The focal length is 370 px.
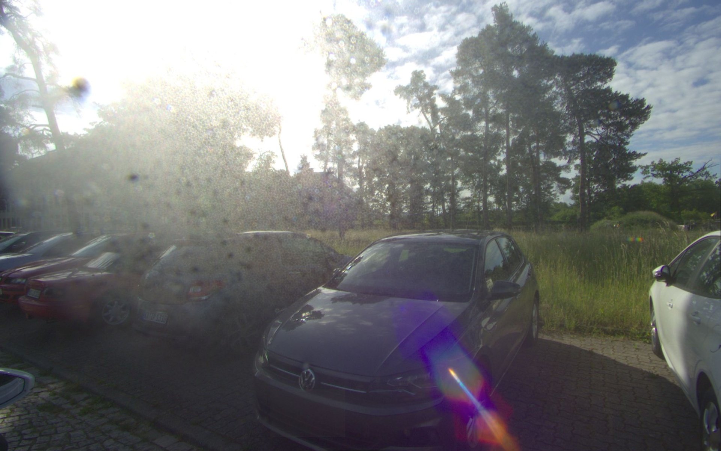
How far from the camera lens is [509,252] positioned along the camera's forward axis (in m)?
4.13

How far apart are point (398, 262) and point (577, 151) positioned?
1585 inches

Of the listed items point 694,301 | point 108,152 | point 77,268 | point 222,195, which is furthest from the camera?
point 222,195

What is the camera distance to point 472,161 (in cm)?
5408

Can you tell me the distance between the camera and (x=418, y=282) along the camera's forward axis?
4.39m

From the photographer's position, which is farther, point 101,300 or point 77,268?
point 77,268

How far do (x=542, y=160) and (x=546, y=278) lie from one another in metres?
47.7

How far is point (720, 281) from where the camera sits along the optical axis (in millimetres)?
2554

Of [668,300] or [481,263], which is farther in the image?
[668,300]

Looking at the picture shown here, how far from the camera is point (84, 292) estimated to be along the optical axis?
5.37 meters

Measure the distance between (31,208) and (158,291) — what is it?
9775 cm

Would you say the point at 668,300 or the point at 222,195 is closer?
the point at 668,300

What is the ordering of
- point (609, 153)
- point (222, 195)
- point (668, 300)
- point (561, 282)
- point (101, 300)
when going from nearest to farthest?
point (668, 300) < point (101, 300) < point (561, 282) < point (222, 195) < point (609, 153)

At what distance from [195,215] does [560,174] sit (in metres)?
42.5

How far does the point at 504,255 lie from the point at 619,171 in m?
41.9

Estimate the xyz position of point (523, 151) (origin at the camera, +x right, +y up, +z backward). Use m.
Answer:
(19.39, 9.29, -43.99)

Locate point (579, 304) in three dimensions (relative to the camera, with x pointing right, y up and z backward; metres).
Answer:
(3.37, -1.06, -5.69)

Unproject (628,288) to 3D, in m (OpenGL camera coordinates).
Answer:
(4.47, -0.91, -6.16)

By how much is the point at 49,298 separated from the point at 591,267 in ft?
32.0

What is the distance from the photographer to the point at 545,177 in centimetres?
5002

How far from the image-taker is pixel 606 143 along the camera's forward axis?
38.9 m

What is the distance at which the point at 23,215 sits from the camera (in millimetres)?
79148

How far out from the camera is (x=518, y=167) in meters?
50.3
